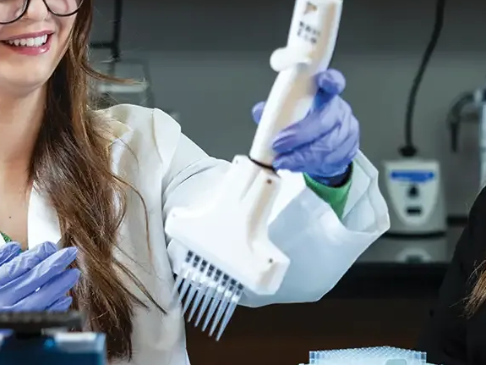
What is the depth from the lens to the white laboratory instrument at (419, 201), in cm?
354.1
